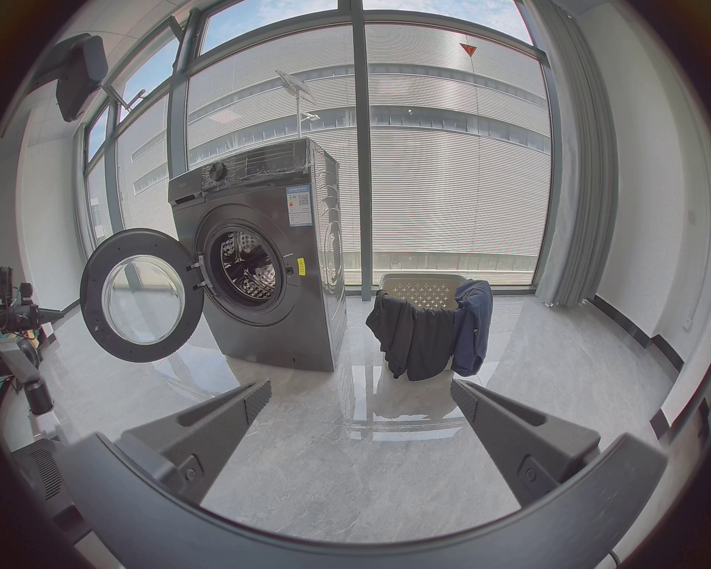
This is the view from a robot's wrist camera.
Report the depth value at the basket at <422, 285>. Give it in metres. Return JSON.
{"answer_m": 0.842}

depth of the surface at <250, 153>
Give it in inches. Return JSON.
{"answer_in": 17.2}

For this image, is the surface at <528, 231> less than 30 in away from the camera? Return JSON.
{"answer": false}

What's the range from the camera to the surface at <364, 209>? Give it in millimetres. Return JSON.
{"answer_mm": 1079}

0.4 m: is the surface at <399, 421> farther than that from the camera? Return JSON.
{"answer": true}

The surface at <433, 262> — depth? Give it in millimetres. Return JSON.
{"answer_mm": 1360}

